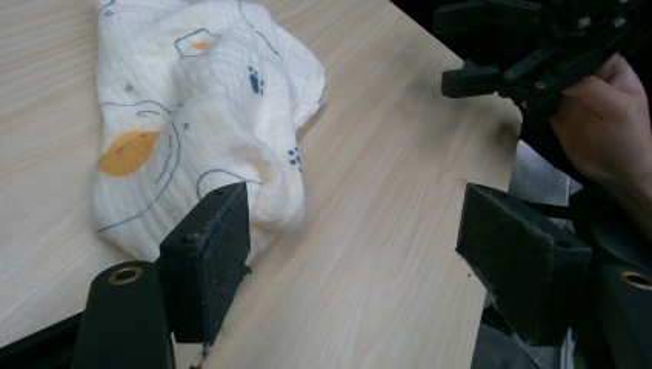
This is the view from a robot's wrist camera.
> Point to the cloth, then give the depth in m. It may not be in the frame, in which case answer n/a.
(x=200, y=116), 0.159 m
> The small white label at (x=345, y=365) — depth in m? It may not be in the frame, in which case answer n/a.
n/a
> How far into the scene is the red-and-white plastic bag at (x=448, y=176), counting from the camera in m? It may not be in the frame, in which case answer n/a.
n/a
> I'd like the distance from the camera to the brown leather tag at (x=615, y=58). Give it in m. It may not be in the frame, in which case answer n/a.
n/a
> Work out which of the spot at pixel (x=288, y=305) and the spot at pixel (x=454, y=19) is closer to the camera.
the spot at pixel (x=288, y=305)
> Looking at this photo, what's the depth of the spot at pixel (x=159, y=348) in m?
0.049 m
